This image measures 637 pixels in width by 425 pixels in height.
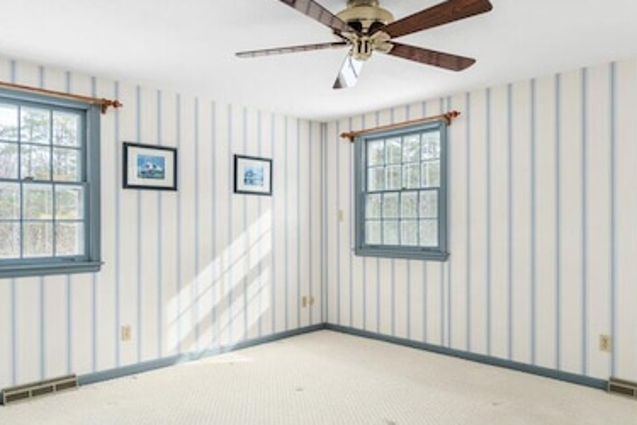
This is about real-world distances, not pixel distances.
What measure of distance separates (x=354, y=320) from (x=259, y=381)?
1.83 metres

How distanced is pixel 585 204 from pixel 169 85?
3392 millimetres

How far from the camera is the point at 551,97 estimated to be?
4022mm

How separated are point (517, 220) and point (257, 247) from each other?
2421 millimetres

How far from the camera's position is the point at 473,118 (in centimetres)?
449

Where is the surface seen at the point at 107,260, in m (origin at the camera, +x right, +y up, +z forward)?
(-1.66, -0.38, 3.94)

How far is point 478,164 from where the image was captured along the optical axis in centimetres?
447

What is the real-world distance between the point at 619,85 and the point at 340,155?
8.88 ft

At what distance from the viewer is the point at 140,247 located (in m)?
4.14

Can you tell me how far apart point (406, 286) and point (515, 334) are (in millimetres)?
1117

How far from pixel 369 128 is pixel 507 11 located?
8.36ft

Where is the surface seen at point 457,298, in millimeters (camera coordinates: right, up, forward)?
(1245, -774, 4583)

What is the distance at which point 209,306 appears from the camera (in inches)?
182

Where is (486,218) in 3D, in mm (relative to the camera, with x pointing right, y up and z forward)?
(1443, -56, 4419)

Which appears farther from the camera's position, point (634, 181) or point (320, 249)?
point (320, 249)

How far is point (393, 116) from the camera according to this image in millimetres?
5102

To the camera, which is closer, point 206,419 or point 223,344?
point 206,419

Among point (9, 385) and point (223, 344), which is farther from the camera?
point (223, 344)

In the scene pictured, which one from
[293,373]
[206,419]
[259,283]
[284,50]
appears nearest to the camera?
[284,50]

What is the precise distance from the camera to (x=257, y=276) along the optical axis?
505cm

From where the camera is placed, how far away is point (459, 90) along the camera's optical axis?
4469 mm

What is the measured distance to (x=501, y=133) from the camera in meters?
4.31

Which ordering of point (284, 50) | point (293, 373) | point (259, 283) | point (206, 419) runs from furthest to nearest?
point (259, 283) > point (293, 373) > point (206, 419) > point (284, 50)
